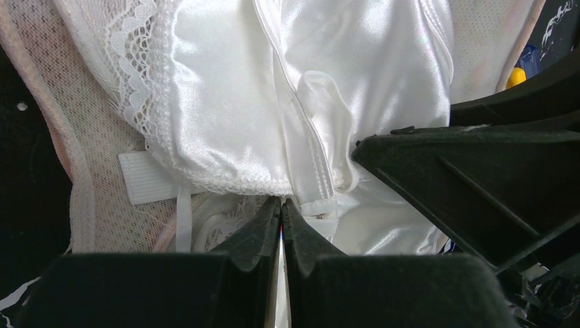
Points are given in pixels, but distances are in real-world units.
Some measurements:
The distance from pixel (508, 41) to pixel (95, 59) is 31.2 cm.
The range from the camera to pixel (497, 65) is 26.5 cm.
Looking through the camera, pixel (561, 31) is about 32.9 cm away.
